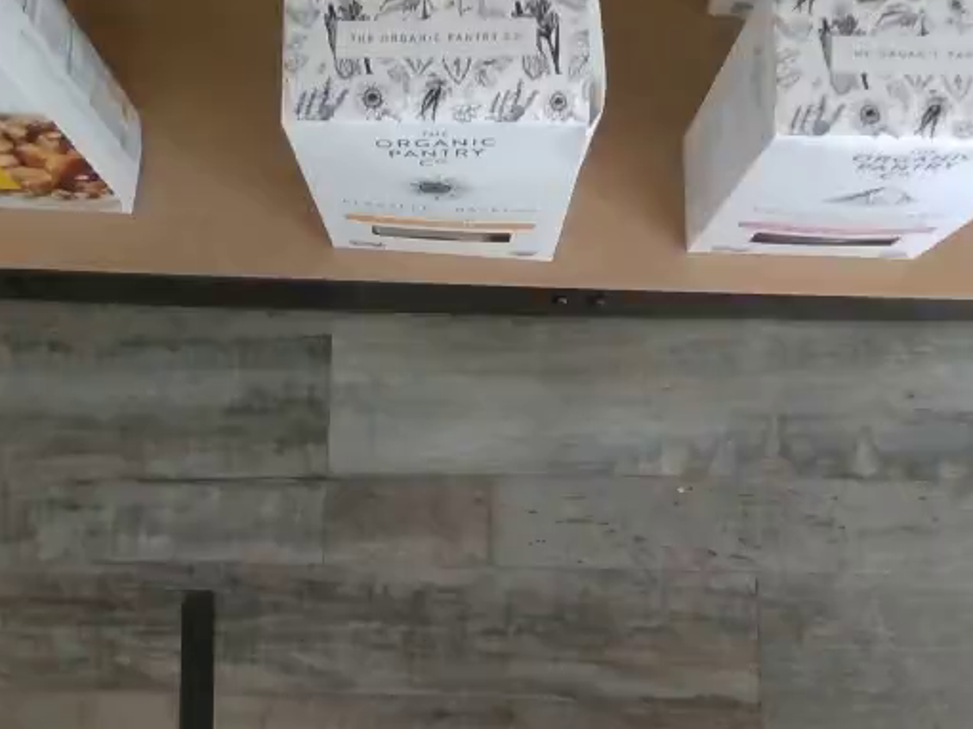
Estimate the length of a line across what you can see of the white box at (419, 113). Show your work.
Physical size: about 12.1 cm
Edges: (284, 108), (598, 120)
Size in the image = sqrt((598 - 284)^2 + (120 - 108)^2) = 314 px
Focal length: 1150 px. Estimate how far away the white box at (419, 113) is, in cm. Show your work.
Distance from the camera = focal length * physical size / size in the image = 1150 * 12.1 / 314 = 44.3 cm
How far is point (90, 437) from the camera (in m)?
0.679
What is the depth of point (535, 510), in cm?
66.6
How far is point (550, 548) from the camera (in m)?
0.662
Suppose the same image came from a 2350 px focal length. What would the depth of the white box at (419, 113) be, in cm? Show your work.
Distance from the camera = focal length * physical size / size in the image = 2350 * 12.1 / 314 = 90.6 cm
